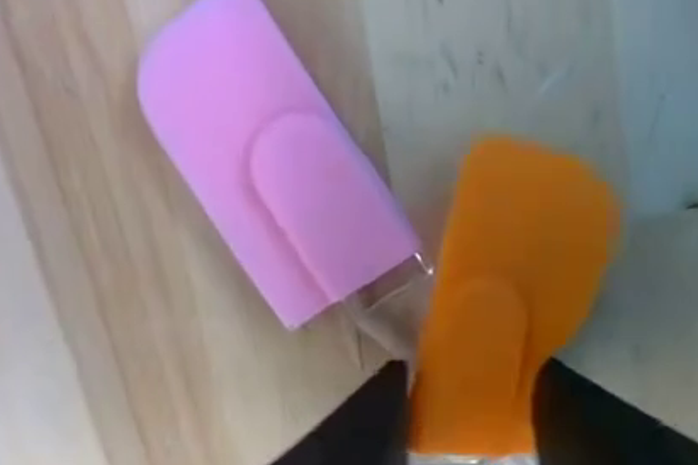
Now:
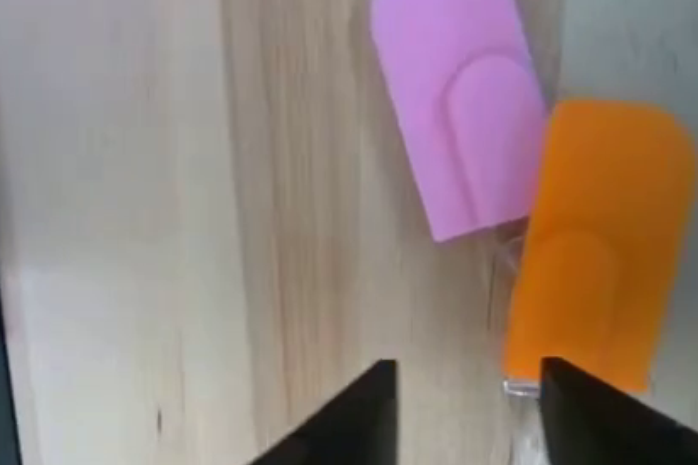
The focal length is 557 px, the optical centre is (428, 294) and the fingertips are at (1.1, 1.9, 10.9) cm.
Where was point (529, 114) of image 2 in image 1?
[347, 169]
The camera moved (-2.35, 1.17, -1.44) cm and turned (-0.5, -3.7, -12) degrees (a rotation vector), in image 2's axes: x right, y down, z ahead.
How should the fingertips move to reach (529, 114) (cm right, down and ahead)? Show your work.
Match in image 1: (347, 169)
Lens distortion: small
Without the rotation = (347, 169) rotated by (0.5, 3.7, 12) degrees = (411, 154)
Parallax in x = 411 − 529 = -118 px
Pixels from centre = 411 − 428 = -17 px
Depth = (focal length × move right − pixels from centre × move ahead) ÷ parallax = (557 × (-2.35) − (-17) × (-1.44)) ÷ (-118) = (-1308.95 − 24.48) ÷ (-118) = -1333.43 ÷ (-118) = 11.3 cm
Right of the camera = (x − centre x) × depth ÷ focal length = (529 − 428) × 11.3 ÷ 557 = 2.0 cm
Down from the camera = (y − centre y) × depth ÷ focal length = (114 − 294) × 11.3 ÷ 557 = -3.7 cm
Offset = (right, down, depth) − fingertips = (2.0, -3.7, 11.3) − (1.1, 1.9, 10.9) = (0.9, -5.6, 0.4) cm
Between the fingers? no
